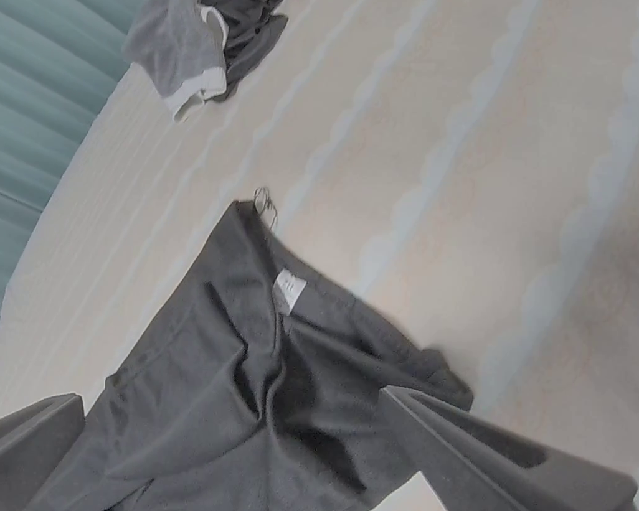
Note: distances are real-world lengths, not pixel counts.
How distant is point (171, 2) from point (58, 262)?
0.559 metres

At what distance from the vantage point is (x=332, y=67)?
0.243 m

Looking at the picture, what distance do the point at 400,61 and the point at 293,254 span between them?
0.494ft

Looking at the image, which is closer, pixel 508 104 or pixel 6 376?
pixel 508 104

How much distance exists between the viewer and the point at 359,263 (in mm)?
174

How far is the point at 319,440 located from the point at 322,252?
9.9 cm

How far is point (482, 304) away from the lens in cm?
13.5

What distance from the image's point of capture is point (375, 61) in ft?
0.717

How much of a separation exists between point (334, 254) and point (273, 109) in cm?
15.9

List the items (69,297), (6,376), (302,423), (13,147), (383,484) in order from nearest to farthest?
(383,484) → (302,423) → (69,297) → (6,376) → (13,147)

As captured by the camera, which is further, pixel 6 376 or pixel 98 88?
pixel 98 88

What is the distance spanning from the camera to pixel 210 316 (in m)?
0.204

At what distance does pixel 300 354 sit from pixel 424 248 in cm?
7.9

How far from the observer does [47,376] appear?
0.365 m

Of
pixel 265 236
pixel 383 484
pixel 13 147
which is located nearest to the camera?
pixel 383 484

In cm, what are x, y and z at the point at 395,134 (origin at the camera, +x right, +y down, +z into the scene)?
(4.7, -7.0, 18.9)

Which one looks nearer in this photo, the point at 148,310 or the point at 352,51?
the point at 352,51

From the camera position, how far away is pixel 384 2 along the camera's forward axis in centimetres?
23.5

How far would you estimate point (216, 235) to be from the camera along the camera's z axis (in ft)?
0.732

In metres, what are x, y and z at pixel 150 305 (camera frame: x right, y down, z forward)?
(-0.152, 0.049, 0.267)

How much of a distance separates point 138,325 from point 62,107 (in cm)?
147.7

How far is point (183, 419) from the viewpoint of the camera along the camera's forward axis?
0.518ft

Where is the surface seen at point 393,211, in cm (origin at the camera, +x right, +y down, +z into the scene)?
(4.0, -2.3, 17.3)
